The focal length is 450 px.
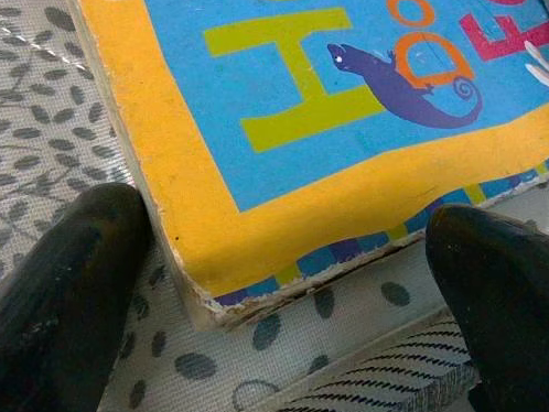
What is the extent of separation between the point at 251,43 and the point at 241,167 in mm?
31

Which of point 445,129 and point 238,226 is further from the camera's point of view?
point 445,129

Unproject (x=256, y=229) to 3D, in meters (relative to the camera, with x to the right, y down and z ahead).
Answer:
(-0.004, 0.005, 0.088)

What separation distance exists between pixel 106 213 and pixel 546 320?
2.80 inches

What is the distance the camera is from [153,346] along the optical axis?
0.311 feet

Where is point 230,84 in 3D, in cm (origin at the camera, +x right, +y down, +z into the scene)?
(-0.9, -2.6, 9.5)

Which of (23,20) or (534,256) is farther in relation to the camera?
(23,20)

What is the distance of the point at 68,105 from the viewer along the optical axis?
105mm

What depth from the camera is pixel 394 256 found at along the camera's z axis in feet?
0.379

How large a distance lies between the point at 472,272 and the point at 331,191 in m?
0.031

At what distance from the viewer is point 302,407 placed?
9.5cm

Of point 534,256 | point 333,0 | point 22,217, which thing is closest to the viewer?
point 534,256

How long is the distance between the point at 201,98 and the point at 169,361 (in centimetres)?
5.6

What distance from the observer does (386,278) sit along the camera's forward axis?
115 mm

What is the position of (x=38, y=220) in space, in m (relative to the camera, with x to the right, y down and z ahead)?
(-0.051, 0.003, 0.095)

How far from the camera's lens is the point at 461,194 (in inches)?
4.48

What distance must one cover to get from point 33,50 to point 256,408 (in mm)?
98

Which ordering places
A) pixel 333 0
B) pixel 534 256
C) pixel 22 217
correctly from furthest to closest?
pixel 333 0 → pixel 22 217 → pixel 534 256

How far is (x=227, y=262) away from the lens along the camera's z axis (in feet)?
0.278

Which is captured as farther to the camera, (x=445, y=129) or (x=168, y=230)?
(x=445, y=129)

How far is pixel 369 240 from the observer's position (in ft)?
0.325

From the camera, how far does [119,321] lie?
3.30 inches

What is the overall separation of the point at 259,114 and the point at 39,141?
0.051 metres
